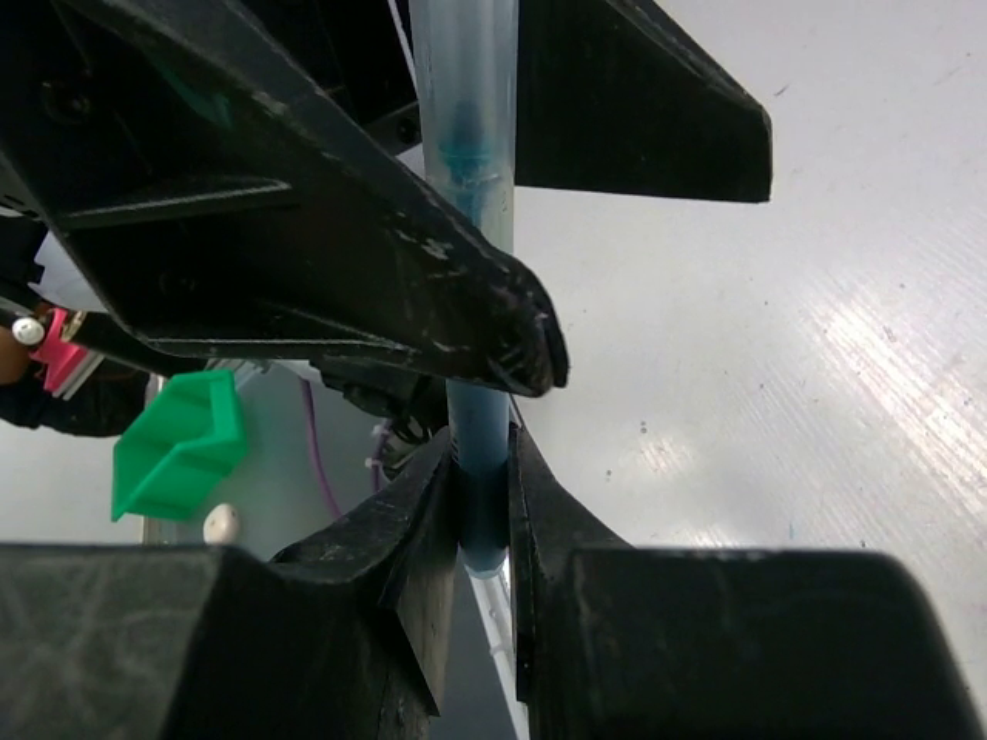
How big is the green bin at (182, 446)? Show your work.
Physical span ~ 19.0 cm
Edge pixels: (126, 512), (234, 386)
Span in the image = sqrt((234 - 126)**2 + (512 - 386)**2) = 166 px
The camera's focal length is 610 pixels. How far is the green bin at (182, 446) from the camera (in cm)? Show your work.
Distance from the camera = focal length * physical span / span in the image = 610 * 19.0 / 166 = 69.8 cm
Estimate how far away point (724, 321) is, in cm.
42.1
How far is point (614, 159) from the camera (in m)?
0.10
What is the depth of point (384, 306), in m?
0.07
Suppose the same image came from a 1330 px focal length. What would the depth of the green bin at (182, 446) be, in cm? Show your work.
Distance from the camera = focal length * physical span / span in the image = 1330 * 19.0 / 166 = 152.2 cm
